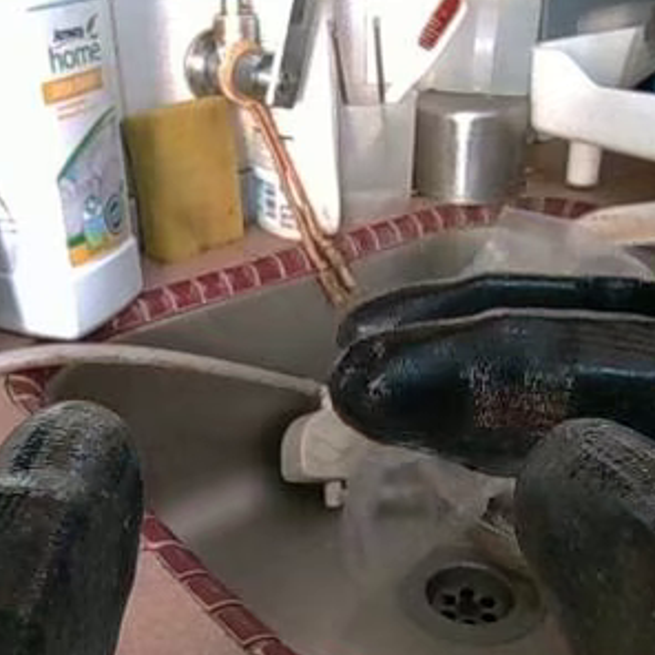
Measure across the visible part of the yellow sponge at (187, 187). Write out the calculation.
Real size: about 8.9 cm
Edge pixels: (174, 106), (198, 250)
Size in pixels = sqrt((198 - 174)^2 + (250 - 106)^2) = 146 px
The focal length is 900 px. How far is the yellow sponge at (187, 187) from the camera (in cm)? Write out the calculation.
Depth = focal length * real size / size in pixels = 900 * 8.9 / 146 = 54.9 cm
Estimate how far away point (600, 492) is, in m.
0.09
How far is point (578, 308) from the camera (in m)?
0.20
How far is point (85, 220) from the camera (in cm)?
45.1
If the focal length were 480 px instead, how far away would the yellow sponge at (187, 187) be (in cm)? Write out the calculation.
Depth = focal length * real size / size in pixels = 480 * 8.9 / 146 = 29.3 cm
